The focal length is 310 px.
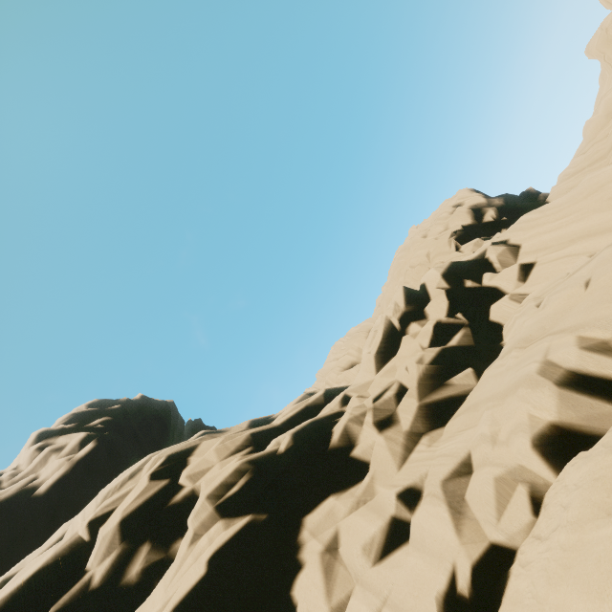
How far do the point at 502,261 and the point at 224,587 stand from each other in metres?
15.6

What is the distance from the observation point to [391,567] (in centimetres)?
662

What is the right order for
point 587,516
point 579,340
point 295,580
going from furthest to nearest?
point 295,580, point 579,340, point 587,516

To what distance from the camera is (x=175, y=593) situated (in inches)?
311

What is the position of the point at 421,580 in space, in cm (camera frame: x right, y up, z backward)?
(225, -537, -598)

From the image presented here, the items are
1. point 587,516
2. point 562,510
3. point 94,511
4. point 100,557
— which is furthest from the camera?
point 94,511

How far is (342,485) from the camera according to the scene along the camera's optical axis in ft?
30.4

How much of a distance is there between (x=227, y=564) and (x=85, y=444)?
29238 millimetres

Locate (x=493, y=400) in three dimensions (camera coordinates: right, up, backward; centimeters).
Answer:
(473, -237, -771)

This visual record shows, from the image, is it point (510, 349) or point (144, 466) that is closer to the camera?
point (510, 349)

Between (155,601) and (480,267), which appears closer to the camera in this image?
(155,601)

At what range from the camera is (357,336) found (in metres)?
28.7

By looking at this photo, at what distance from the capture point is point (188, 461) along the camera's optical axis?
12.4 metres

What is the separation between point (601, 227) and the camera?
449 inches

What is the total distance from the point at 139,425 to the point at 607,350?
44.0 metres

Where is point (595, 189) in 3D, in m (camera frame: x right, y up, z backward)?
(11.79, 4.74, -12.48)

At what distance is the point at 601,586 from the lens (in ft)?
12.6

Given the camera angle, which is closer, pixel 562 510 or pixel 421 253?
pixel 562 510

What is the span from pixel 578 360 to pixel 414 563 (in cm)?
550

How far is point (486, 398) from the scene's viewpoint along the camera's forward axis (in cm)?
816

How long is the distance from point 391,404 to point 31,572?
13.5m

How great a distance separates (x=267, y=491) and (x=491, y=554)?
6.10 m

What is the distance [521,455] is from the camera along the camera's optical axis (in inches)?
250
